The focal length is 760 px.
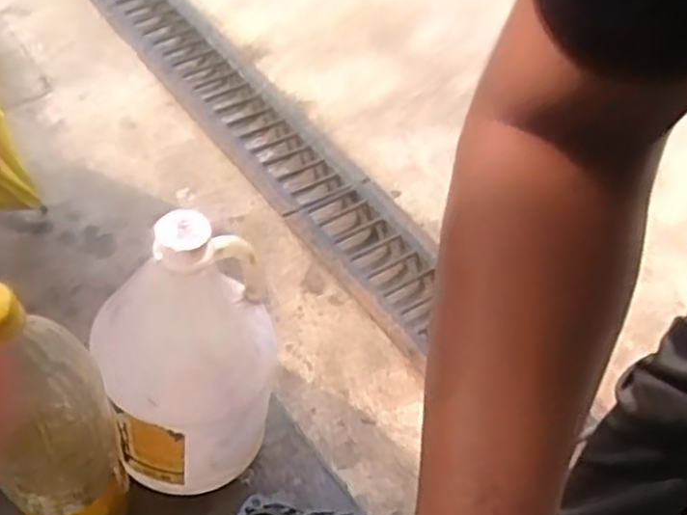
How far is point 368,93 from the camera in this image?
1899mm

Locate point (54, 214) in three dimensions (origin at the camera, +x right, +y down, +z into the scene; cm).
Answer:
(-59.8, -9.4, 151.0)

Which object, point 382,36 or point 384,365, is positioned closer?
point 384,365

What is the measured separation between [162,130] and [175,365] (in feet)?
4.355

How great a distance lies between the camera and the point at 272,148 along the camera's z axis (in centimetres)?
178.5

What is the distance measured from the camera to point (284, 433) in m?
0.714

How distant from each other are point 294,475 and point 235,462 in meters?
0.084

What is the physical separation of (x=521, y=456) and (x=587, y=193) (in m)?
0.118

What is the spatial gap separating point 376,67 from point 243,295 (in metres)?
1.446

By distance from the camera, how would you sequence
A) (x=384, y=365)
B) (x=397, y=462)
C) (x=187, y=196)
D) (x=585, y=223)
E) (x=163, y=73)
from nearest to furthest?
(x=585, y=223) → (x=397, y=462) → (x=384, y=365) → (x=187, y=196) → (x=163, y=73)

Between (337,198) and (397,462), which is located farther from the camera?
(337,198)

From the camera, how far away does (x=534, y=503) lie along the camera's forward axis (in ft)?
1.085

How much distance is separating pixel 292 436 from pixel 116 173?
1.094m

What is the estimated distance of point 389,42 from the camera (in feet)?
6.647

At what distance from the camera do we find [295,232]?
158.5 cm

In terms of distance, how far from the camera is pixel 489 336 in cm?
35.3

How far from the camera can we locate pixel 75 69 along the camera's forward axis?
1.839 m

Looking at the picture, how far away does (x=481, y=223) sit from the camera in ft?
1.186

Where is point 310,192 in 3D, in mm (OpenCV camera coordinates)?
(-79, -137, 1671)

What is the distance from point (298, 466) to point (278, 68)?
142.3cm

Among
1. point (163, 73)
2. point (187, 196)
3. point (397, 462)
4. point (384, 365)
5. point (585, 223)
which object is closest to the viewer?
point (585, 223)

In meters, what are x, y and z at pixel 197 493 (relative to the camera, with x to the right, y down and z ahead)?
(-0.127, 0.207, 0.638)

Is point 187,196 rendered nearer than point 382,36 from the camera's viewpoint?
Yes
